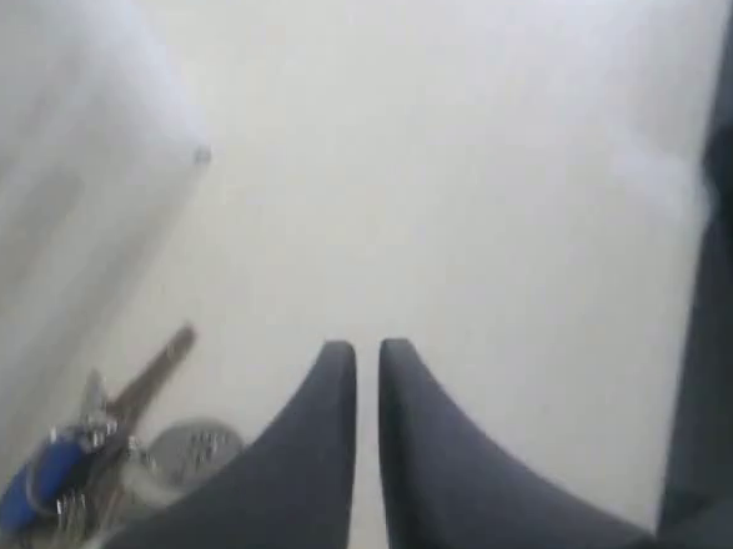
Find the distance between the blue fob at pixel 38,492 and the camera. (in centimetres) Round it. 23 centimeters
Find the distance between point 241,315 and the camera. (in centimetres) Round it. 25 centimeters
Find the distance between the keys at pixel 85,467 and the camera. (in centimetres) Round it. 23 centimeters
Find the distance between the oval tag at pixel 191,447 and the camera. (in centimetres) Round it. 23 centimeters
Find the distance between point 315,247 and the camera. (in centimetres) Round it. 26 centimeters
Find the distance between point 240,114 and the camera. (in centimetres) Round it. 31 centimeters
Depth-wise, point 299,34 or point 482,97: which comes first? point 482,97
